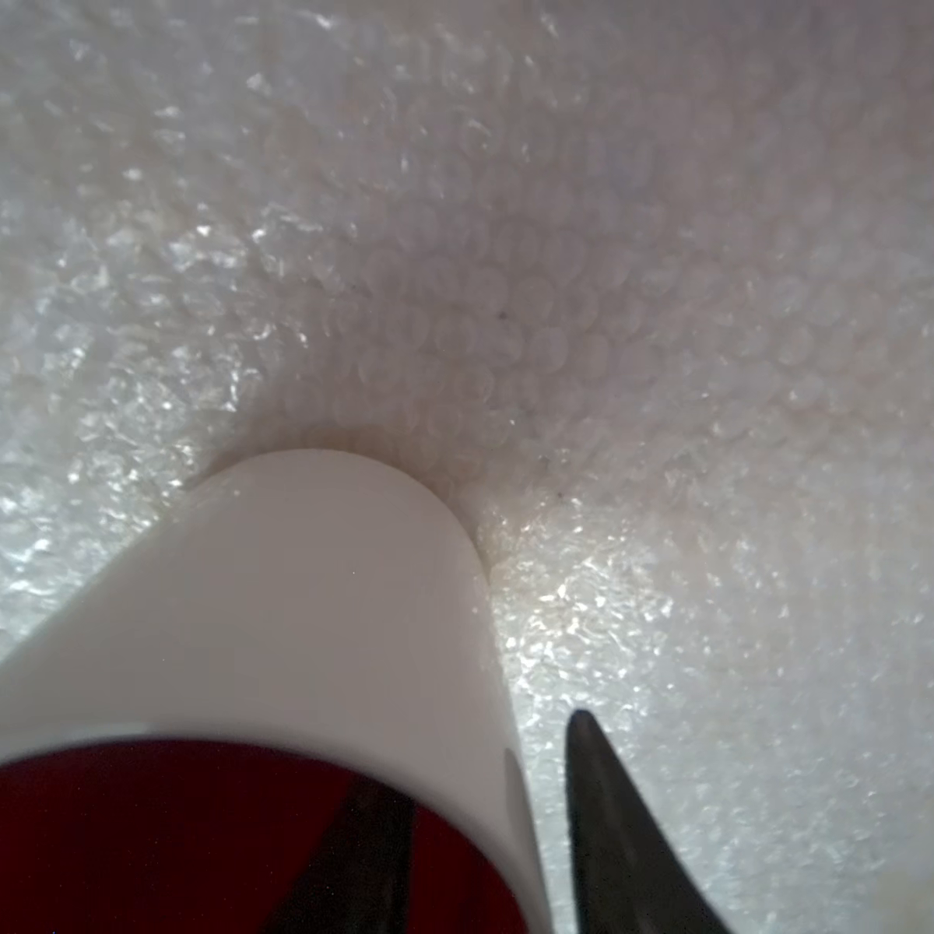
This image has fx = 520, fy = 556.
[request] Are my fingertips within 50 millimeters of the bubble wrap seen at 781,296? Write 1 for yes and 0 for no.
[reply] 0
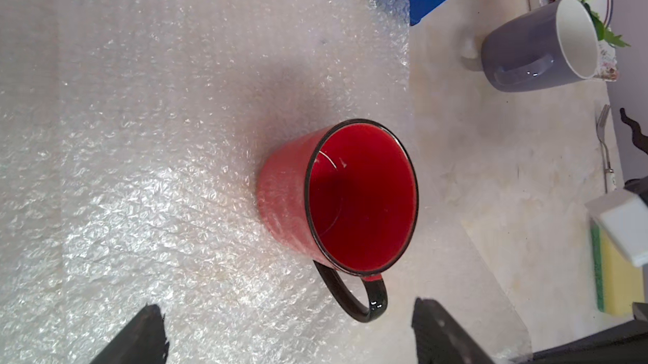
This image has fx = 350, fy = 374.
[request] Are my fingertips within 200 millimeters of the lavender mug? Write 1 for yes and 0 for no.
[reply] 0
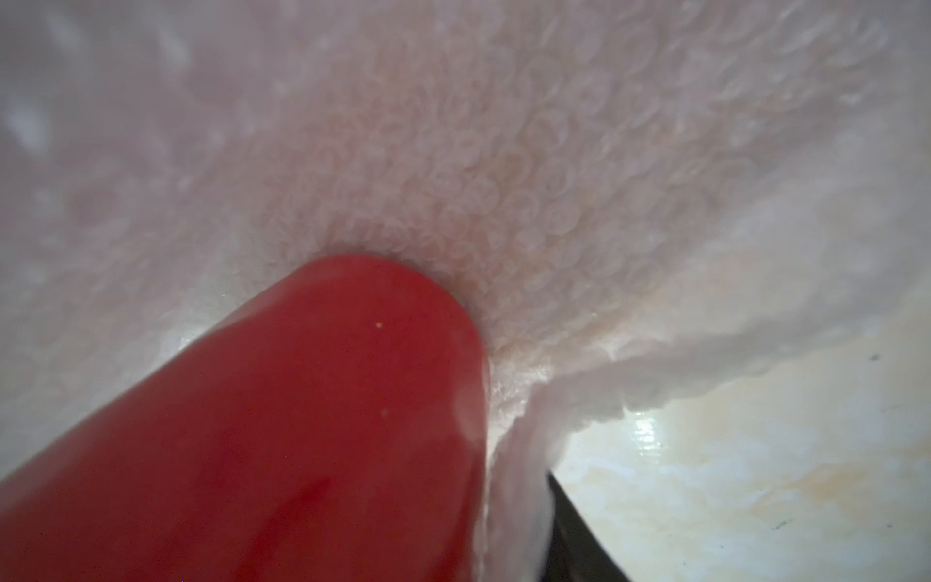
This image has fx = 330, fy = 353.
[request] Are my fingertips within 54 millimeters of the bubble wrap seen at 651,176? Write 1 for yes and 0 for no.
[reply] 0
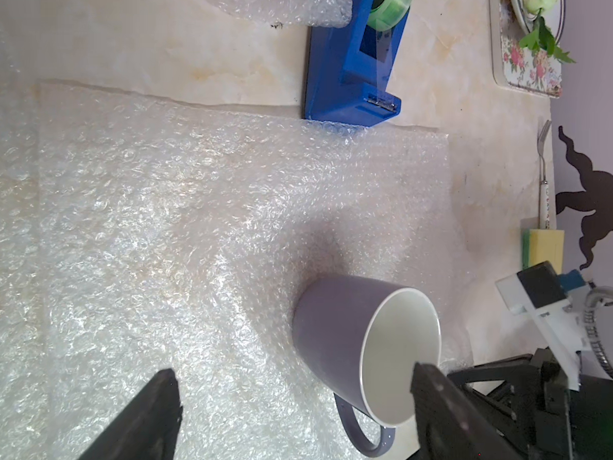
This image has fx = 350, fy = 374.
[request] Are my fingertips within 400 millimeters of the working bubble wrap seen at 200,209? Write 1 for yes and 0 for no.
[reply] 1
